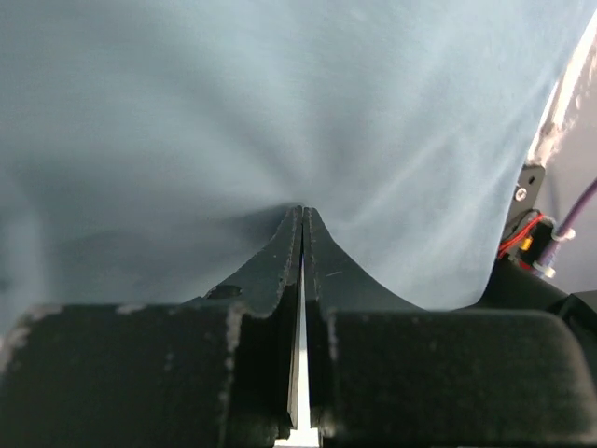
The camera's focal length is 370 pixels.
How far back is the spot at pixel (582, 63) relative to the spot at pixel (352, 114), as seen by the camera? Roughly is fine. 8 centimetres
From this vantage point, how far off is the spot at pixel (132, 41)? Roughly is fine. 13 centimetres
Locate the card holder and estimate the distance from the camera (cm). not found
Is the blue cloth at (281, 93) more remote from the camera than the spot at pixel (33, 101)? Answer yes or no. yes
